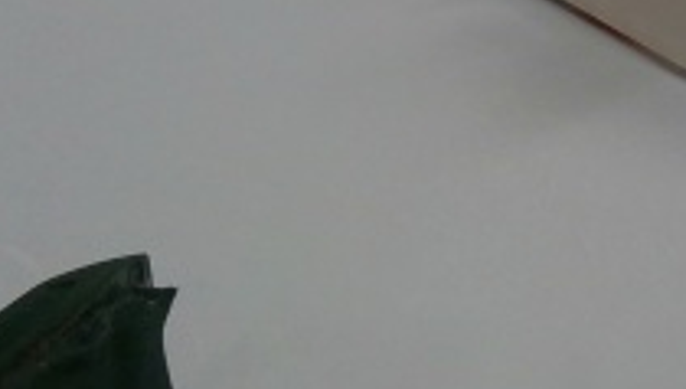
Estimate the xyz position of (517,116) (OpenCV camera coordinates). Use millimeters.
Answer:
(80, -36, 320)

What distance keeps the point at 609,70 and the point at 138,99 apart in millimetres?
244

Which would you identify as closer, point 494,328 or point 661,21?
point 494,328

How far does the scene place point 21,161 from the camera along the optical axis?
0.237 meters

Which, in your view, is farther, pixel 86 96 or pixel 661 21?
pixel 661 21

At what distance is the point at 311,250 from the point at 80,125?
9.2 centimetres

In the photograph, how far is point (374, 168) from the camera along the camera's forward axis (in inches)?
10.60

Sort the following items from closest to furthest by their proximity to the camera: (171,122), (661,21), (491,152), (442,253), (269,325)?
(269,325) → (442,253) → (171,122) → (491,152) → (661,21)

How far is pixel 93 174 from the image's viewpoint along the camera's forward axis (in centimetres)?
23.9

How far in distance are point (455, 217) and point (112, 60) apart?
0.476 ft

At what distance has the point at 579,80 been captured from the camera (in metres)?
0.362

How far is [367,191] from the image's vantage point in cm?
25.8

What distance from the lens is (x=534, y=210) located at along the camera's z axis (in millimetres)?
268

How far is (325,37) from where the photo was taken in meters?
0.341

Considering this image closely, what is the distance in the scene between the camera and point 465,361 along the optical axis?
0.671ft

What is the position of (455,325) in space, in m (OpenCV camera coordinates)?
(0.035, 0.040, 0.215)

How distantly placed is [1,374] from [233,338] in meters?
0.135

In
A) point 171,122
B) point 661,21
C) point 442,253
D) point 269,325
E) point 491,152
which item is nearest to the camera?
point 269,325

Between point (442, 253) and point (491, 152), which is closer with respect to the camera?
point (442, 253)

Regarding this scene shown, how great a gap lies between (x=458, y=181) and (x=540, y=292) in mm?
60

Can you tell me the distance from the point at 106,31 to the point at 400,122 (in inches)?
4.85

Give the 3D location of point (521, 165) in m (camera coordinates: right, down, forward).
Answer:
(0.074, -0.012, 0.291)

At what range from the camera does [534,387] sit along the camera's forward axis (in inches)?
7.90
